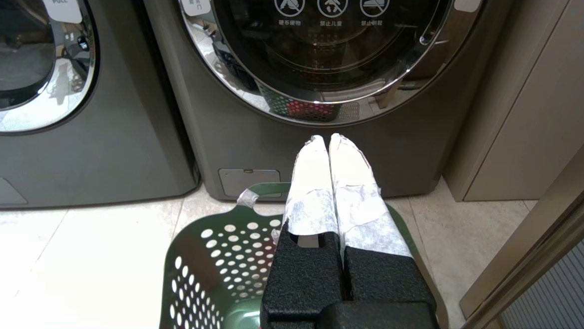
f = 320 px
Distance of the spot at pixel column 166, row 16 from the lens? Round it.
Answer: About 58 cm from the camera.
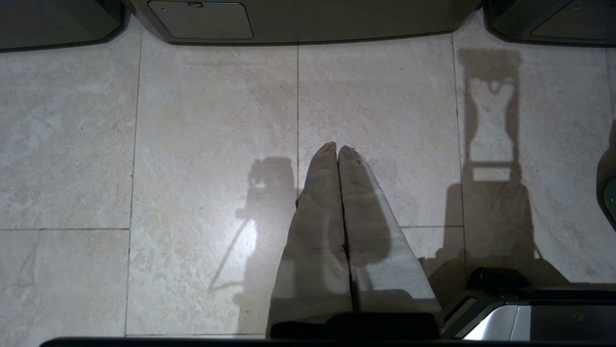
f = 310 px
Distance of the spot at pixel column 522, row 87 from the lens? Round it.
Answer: About 66 cm from the camera.
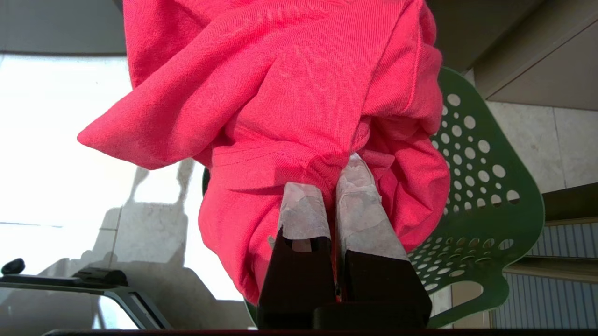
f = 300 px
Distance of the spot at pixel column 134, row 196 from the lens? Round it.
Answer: About 64 cm from the camera.
